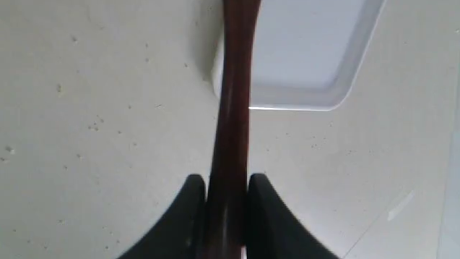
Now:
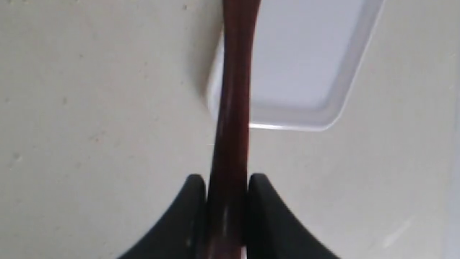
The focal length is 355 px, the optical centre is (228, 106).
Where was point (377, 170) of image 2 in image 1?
[380, 147]
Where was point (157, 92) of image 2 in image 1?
[158, 77]
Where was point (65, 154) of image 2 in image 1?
[62, 145]
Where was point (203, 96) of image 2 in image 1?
[207, 79]
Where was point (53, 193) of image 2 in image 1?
[51, 186]
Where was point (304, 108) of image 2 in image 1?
[310, 88]
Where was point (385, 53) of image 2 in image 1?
[394, 27]
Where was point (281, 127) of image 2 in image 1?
[287, 109]
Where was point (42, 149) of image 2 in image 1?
[37, 141]
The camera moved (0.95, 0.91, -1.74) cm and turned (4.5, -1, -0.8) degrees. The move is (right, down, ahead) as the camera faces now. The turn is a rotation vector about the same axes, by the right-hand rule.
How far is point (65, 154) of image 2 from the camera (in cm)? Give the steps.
Same point in image 1: (62, 145)
Lens distortion: small
Corrected for the turn = (62, 145) rotated by (-4.5, 1, 0.8) degrees = (67, 171)
Disparity in y = 171 - 154 = 17 px
Pixels from centre = 171 - 106 = 65 px
Depth = (focal length * move down - pixels from centre * move ahead) / disparity = (355 * 0.91 - 65 * (-1.74)) / 17 = (323.05 - (-113.1)) / 17 = 436.15 / 17 = 25.7 cm
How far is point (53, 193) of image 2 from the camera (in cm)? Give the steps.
Same point in image 1: (51, 186)
Lens distortion: small
Corrected for the turn = (51, 186) rotated by (-4.5, 1, 0.8) degrees = (54, 213)
Disparity in y = 213 - 193 = 20 px
Pixels from centre = 213 - 106 = 107 px
Depth = (focal length * move down - pixels from centre * move ahead) / disparity = (355 * 0.91 - 107 * (-1.74)) / 20 = (323.05 - (-186.18)) / 20 = 509.23 / 20 = 25.5 cm
